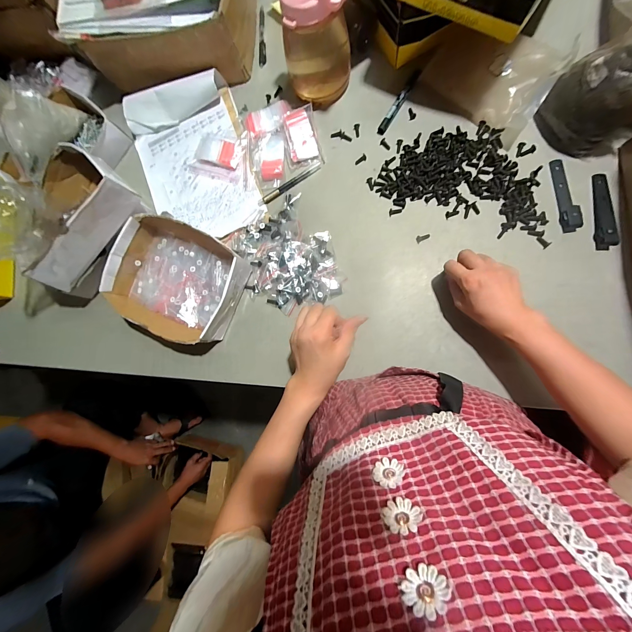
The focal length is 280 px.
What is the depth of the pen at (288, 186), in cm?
52.9
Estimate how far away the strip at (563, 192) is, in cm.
45.3
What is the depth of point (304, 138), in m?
0.517
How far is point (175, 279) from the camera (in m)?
0.482
